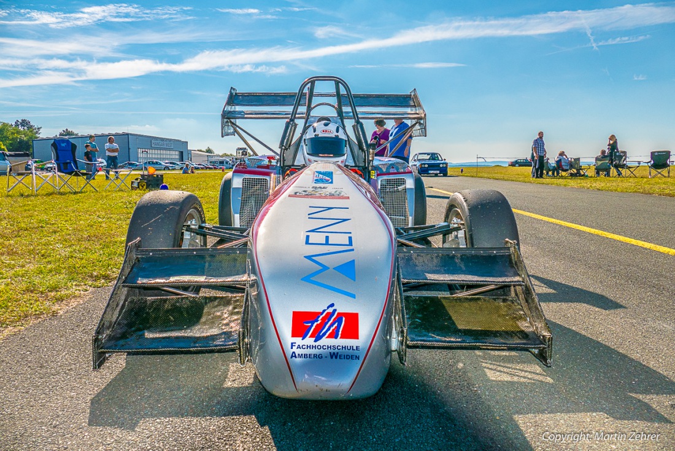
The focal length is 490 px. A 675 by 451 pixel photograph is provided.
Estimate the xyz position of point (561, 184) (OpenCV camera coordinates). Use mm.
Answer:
(7623, -1412, 16656)

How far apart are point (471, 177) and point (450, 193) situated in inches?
482

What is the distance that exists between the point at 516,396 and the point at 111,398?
71.8 inches

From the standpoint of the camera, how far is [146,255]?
2553mm

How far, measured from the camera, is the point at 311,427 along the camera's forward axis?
6.34 ft

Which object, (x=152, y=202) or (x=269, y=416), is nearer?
(x=269, y=416)

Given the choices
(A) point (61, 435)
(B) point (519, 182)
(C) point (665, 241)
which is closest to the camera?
(A) point (61, 435)

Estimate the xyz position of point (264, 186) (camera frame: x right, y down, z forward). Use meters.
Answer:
(-0.76, -0.40, 5.05)

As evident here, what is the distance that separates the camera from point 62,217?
817 centimetres

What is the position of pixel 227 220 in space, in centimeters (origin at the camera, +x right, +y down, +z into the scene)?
(-114, -5, 506)

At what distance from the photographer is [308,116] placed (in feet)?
15.9

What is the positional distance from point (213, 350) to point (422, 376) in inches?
40.3

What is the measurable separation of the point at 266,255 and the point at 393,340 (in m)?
0.65

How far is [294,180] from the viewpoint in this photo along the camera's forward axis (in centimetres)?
301

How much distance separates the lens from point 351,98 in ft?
14.4

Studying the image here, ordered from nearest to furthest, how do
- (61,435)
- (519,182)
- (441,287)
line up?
(61,435) < (441,287) < (519,182)

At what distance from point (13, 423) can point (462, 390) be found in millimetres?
1908

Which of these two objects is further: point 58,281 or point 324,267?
point 58,281

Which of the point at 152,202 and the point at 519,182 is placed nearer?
the point at 152,202

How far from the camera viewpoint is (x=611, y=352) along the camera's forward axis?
2623 mm

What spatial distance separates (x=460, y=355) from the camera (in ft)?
8.77

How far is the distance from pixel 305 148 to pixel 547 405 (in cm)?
307

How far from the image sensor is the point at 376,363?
6.13ft
